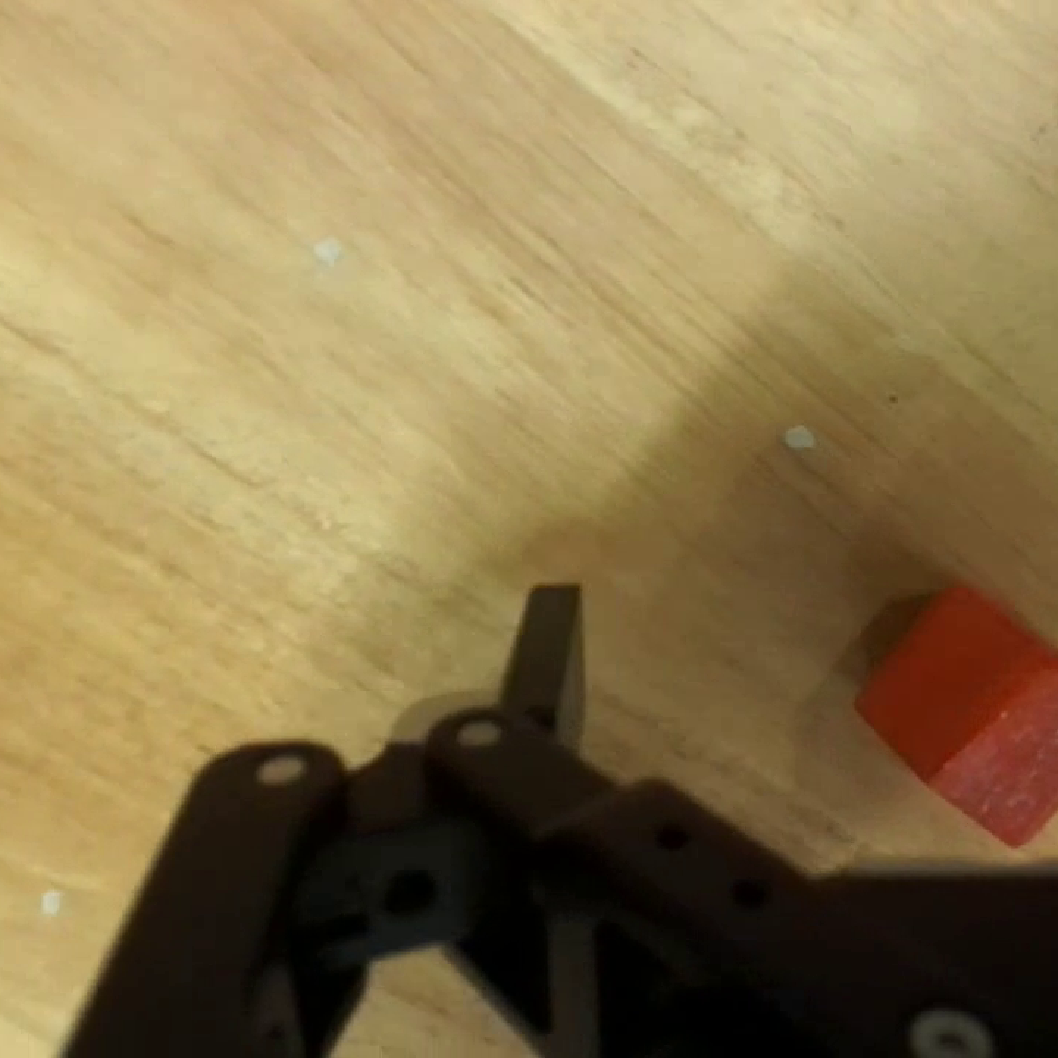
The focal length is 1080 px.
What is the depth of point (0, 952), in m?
0.20
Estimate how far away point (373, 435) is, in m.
0.18
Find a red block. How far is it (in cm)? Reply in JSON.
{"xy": [1002, 725], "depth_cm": 16.2}
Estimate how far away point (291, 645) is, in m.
0.19
